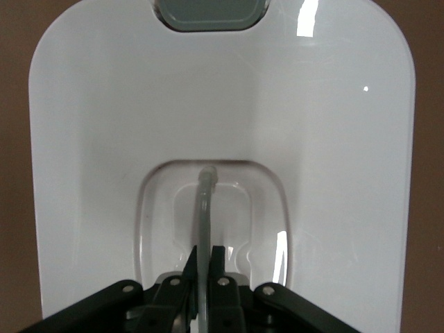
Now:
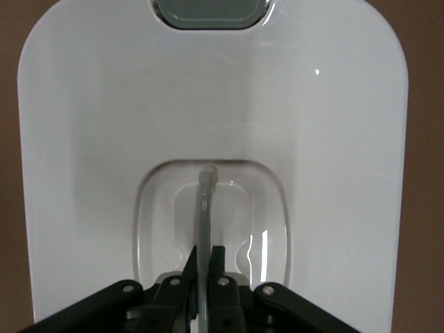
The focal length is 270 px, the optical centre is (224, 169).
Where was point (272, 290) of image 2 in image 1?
on the gripper
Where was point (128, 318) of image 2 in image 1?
on the gripper
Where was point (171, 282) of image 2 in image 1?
on the gripper
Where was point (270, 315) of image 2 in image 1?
on the gripper
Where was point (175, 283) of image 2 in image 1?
on the gripper
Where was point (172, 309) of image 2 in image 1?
on the gripper
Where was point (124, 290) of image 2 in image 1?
on the gripper
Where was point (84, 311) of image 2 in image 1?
on the gripper
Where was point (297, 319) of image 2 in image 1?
on the gripper
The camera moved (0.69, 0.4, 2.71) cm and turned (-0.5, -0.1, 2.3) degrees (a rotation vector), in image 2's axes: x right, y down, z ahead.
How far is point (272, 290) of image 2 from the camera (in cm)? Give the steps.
Same point in image 1: it moves with the camera, so can't triangulate
Depth by eye ≈ 10.9 cm
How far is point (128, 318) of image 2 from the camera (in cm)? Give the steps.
Same point in image 1: it moves with the camera, so can't triangulate
Depth by eye ≈ 10.6 cm
